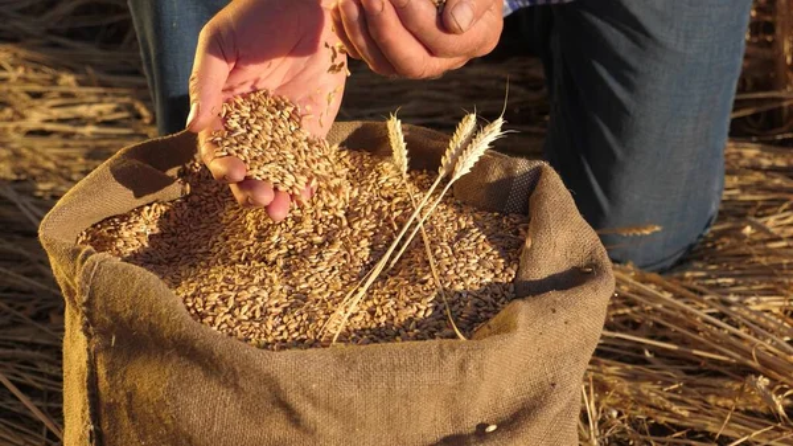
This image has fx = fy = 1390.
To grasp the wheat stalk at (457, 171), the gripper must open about 1.3 cm.
